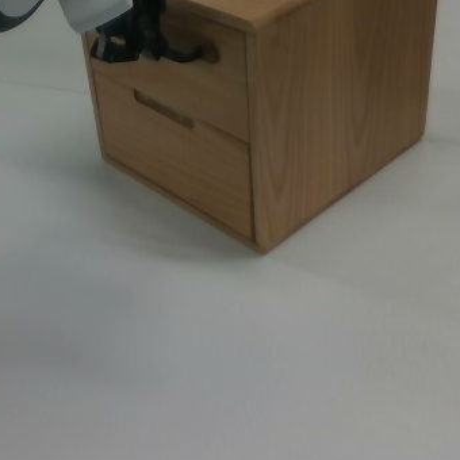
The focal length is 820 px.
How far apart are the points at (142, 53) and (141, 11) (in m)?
0.059
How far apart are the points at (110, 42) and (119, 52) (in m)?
0.016
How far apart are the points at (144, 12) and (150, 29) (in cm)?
4.3
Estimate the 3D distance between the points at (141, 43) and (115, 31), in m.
0.054
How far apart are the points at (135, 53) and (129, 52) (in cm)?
1.4
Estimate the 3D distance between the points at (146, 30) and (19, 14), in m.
0.267
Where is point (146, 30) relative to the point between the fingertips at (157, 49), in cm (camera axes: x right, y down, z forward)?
-1.4, -2.0, -2.0
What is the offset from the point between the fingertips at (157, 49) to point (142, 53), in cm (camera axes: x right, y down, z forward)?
-1.9, 0.8, -2.9
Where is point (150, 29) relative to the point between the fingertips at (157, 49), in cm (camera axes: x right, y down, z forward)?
-0.9, -2.0, -2.9
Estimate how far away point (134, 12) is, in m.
0.902
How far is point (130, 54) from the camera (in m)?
0.919
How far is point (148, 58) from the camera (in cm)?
96.2
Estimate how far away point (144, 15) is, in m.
0.922
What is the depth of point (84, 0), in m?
0.775
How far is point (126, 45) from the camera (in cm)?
93.6
